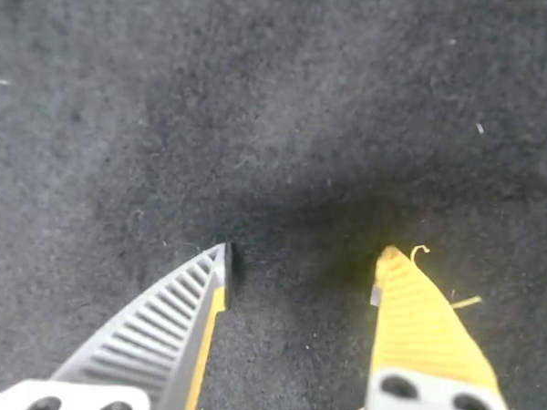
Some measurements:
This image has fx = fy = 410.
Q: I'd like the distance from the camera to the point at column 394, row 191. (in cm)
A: approximately 13.0 centimetres
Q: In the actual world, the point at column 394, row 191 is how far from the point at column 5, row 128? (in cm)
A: approximately 13.1 centimetres
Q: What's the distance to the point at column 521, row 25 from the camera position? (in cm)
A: approximately 11.6 centimetres
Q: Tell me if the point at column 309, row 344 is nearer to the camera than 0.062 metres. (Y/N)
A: N
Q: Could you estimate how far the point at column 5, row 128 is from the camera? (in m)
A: approximately 0.139 metres
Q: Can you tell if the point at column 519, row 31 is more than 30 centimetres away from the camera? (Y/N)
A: N
